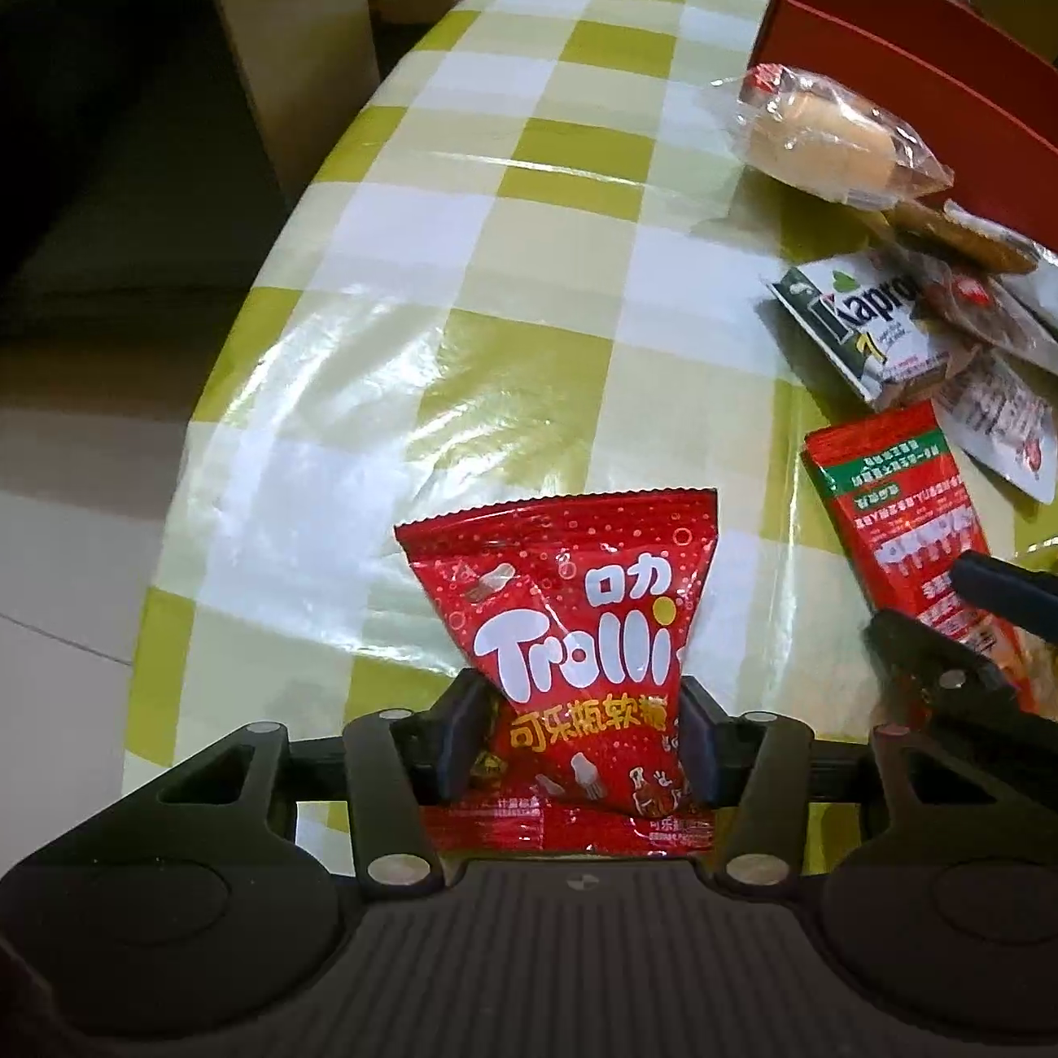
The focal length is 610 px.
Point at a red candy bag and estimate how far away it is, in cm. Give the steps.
Pixel: (567, 601)
Endpoints: (556, 498), (556, 798)
Size in pixels = 798 - 498 = 300 px
Physical size: about 7.0 cm
Depth = focal length * physical size / size in pixels = 610 * 7.0 / 300 = 14.2 cm
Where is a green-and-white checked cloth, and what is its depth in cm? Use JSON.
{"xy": [513, 291], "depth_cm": 19.2}
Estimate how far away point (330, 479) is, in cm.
17.2
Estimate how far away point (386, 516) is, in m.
0.171
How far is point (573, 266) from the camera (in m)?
0.197
